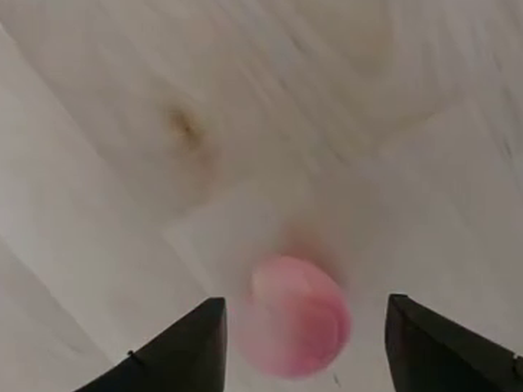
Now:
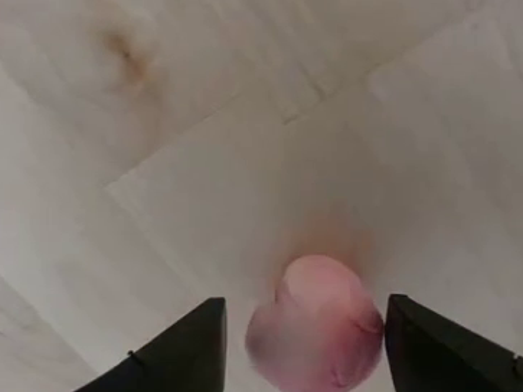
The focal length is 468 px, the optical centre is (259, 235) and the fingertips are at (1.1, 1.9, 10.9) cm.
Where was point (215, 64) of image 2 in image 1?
[258, 137]
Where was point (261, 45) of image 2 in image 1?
[295, 123]
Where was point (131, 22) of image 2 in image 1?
[193, 103]
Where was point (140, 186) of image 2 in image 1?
[191, 231]
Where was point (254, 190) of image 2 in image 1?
[284, 234]
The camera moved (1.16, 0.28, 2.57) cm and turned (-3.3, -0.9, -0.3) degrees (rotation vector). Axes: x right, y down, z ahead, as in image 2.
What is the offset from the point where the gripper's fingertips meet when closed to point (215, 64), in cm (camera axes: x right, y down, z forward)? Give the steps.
Same point in image 1: (258, 137)
Lens distortion: small
Without the rotation = (258, 137) rotated by (3.3, 0.9, 0.3) degrees = (266, 108)
Parallax in x = 266 - 215 = 51 px
Pixels from centre = 266 - 259 = 7 px
Depth = (focal length * move right - pixels from centre * move ahead) / parallax = (468 * 1.16 - 7 * 2.57) / 51 = (542.88 - 17.99) / 51 = 524.89 / 51 = 10.3 cm
Right of the camera = (x - centre x) * depth / focal length = (215 - 259) * 10.3 / 468 = -1.0 cm
Down from the camera = (y - centre y) * depth / focal length = (64 - 235) * 10.3 / 468 = -3.8 cm
Offset = (right, down, depth) - fingertips = (-1.0, -3.8, 10.3) - (1.1, 1.9, 10.9) = (-2.1, -5.7, -0.6) cm
If I closed now, would that point be between the fingertips? no
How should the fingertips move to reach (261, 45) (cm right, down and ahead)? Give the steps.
Same point in image 1: (295, 123)
Lens distortion: small
Without the rotation = (295, 123) rotated by (3.3, 0.9, 0.3) degrees = (304, 94)
Parallax in y = 94 - 45 = 49 px
Pixels from centre = 94 - 235 = -141 px
Depth = (focal length * move down - pixels from centre * move ahead) / parallax = (468 * 0.28 - (-141) * 2.57) / 49 = (131.04 - (-362.37)) / 49 = 493.41 / 49 = 10.1 cm
Right of the camera = (x - centre x) * depth / focal length = (261 - 259) * 10.1 / 468 = 0.0 cm
Down from the camera = (y - centre y) * depth / focal length = (45 - 235) * 10.1 / 468 = -4.1 cm
Offset = (right, down, depth) - fingertips = (0.0, -4.1, 10.1) - (1.1, 1.9, 10.9) = (-1.1, -6.0, -0.8) cm
If I closed now, would that point be between the fingertips? no
